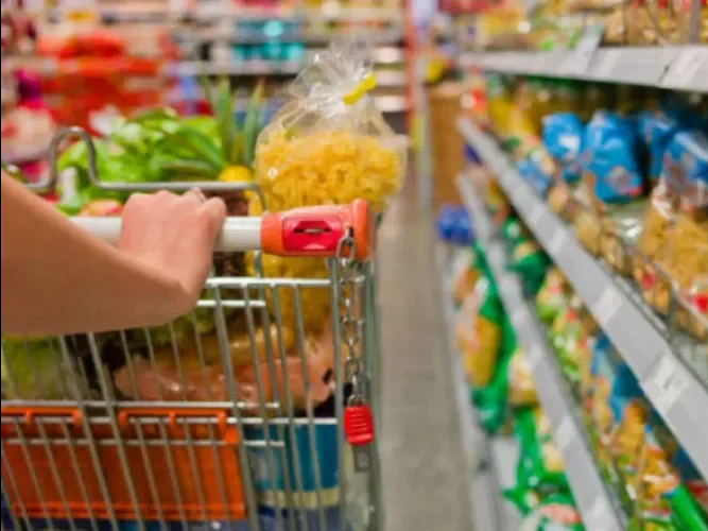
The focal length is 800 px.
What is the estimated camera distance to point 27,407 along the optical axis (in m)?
1.07

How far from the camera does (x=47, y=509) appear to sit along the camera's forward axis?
3.69ft

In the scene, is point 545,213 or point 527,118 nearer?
point 545,213

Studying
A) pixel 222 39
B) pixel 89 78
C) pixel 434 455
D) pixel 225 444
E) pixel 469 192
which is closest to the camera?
pixel 225 444

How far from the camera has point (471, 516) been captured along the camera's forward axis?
7.01ft

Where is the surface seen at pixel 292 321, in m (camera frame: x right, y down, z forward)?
(-0.08, 0.07, 1.07)

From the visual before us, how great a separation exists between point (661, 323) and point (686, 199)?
236 mm

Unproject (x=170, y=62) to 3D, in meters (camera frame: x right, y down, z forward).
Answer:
(-1.40, -1.55, 6.19)

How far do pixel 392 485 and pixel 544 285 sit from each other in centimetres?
72

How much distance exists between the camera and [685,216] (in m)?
1.29

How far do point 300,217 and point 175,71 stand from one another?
584 cm

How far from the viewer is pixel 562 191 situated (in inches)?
75.0

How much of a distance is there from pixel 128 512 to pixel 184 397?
0.20 m

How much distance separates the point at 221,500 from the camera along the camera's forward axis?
1.08m

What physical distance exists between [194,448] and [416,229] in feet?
15.1

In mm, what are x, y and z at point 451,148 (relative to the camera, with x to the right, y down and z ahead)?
(627, -753, 5116)

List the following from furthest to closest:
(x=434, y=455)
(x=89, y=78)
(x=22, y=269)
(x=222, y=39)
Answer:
(x=222, y=39) → (x=89, y=78) → (x=434, y=455) → (x=22, y=269)

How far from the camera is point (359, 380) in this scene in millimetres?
956

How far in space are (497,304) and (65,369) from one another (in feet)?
6.11

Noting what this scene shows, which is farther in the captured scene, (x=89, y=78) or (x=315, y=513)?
(x=89, y=78)

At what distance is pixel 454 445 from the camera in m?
2.53

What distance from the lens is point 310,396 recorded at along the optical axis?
103 centimetres

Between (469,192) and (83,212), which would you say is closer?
(83,212)
